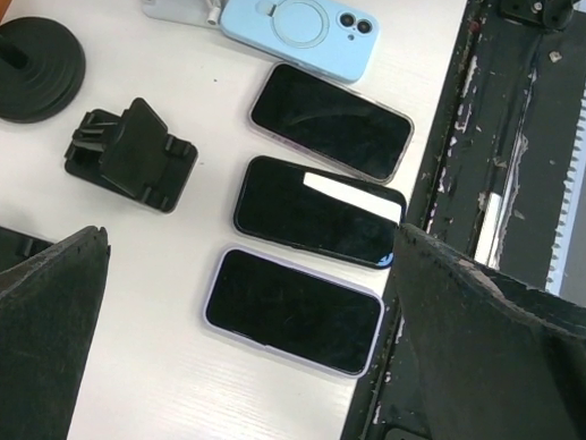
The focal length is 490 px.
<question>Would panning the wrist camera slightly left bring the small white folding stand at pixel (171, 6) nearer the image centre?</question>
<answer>Yes</answer>
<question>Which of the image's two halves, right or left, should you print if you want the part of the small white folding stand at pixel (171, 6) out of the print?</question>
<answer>Right</answer>
